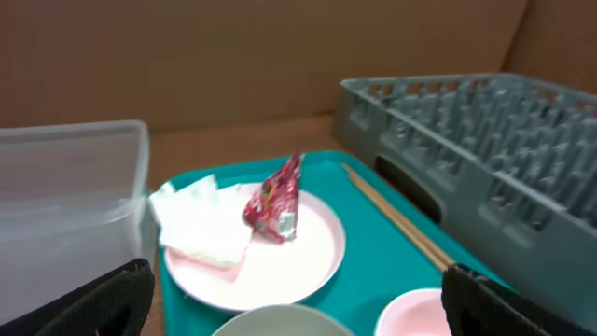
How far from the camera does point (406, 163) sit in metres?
0.433

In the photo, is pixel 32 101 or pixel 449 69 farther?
pixel 449 69

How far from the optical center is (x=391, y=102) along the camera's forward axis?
2.082 feet

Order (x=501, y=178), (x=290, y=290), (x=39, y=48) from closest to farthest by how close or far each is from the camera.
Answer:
(x=290, y=290) < (x=501, y=178) < (x=39, y=48)

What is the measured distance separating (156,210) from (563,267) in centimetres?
38.4

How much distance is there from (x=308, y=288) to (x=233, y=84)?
0.431 m

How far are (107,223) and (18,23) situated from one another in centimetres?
41.6

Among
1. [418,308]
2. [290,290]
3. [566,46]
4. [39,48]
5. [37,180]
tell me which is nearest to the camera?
[418,308]

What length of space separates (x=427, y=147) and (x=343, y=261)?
19.2cm

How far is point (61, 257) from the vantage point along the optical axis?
0.703ft

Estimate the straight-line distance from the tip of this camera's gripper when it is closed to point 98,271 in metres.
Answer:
0.215

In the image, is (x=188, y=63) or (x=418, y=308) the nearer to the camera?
(x=418, y=308)

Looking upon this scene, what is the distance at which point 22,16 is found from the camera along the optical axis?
42.3cm

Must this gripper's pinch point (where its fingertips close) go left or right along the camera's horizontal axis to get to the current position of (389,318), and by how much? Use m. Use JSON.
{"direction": "right", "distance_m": 0.068}

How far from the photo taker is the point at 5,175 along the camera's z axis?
1.077 ft

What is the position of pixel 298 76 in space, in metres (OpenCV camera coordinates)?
(-0.002, -0.194, 0.633)

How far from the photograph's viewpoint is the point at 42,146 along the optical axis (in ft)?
1.073

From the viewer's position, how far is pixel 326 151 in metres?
0.503

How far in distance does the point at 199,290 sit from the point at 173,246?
0.051 m

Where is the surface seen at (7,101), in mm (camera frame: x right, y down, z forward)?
(-450, -104, 463)

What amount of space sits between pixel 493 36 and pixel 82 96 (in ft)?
3.156

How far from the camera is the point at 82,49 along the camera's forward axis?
1.531 feet

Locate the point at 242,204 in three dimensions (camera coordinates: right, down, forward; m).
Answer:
(-0.066, 0.041, 0.344)

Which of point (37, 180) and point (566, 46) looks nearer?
point (37, 180)

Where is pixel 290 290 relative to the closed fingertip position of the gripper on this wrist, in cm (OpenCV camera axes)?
(-0.8, 8.1, 19.0)

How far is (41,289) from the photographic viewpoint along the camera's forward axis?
8.79 inches

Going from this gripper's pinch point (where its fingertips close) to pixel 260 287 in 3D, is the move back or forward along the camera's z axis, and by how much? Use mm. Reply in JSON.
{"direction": "forward", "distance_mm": 192}
